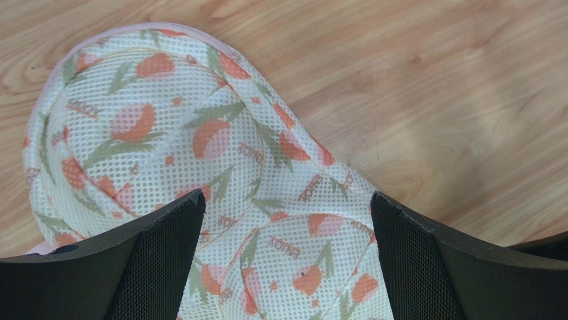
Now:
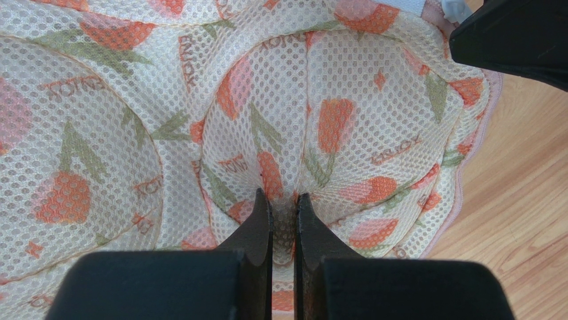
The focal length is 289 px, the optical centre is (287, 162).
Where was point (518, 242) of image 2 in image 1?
hidden
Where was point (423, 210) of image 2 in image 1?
hidden
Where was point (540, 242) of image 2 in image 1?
hidden
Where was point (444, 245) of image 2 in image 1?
hidden
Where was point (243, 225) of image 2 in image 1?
on the gripper
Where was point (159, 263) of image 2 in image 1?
on the gripper
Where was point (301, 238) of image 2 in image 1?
on the gripper
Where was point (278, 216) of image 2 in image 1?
on the gripper
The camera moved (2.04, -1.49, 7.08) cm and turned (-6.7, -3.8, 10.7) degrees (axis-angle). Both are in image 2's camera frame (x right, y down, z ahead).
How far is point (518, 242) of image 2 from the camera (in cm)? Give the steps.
Match in image 1: hidden, so can't triangulate
Estimated depth ~ 18.2 cm
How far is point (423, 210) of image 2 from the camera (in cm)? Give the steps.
Match in image 1: hidden, so can't triangulate
Estimated depth ~ 15.7 cm
